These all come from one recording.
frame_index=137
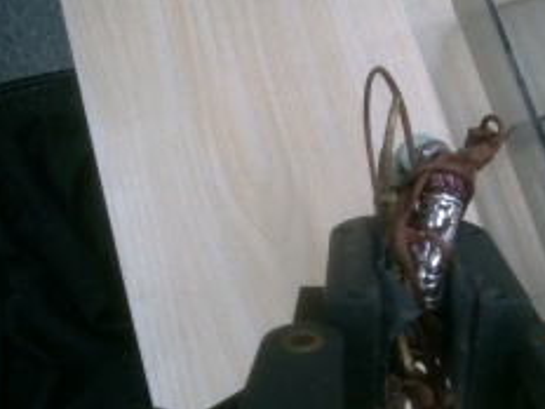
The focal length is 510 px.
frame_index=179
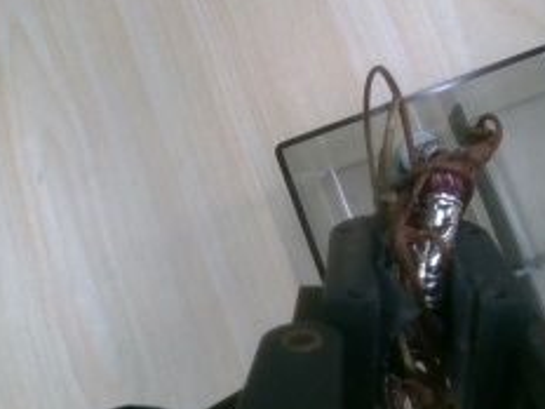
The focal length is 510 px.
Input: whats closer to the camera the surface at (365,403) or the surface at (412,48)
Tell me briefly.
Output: The surface at (365,403) is closer.
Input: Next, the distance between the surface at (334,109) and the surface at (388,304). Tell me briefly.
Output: Somewhere around 12.8 cm.
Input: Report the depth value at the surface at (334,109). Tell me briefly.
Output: The surface at (334,109) sits about 20.2 cm away.
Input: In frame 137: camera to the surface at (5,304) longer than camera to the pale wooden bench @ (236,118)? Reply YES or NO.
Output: YES.
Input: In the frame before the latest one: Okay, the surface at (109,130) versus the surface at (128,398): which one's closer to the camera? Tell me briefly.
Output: Pretty sure it's the surface at (109,130).
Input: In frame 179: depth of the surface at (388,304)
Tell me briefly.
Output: Maybe 8.6 cm.
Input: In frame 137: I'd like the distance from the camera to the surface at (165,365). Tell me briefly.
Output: 20.0 cm.
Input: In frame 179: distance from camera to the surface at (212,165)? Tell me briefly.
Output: That's 20.8 cm.
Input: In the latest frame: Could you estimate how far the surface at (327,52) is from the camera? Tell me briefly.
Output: I'd estimate 20.6 cm.
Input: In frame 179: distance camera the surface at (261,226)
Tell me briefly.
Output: I'd say 20.0 cm.
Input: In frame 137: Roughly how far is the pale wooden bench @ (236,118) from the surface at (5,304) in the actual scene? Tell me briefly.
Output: ~18.3 cm
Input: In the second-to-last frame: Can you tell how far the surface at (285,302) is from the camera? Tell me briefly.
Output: That's 19.6 cm.
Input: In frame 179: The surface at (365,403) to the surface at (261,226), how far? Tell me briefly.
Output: Around 12.6 cm.
